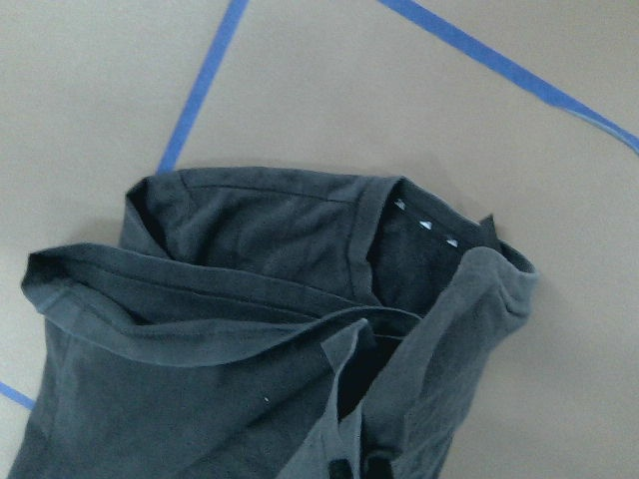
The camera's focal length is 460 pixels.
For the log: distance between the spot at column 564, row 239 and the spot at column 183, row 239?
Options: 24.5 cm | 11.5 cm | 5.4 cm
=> 24.5 cm
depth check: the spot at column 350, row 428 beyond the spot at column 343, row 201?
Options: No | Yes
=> No
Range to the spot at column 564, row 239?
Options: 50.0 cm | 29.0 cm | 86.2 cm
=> 29.0 cm
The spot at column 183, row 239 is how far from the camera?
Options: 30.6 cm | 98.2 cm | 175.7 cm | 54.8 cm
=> 30.6 cm
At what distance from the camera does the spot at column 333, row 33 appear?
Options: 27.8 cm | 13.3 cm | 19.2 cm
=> 27.8 cm
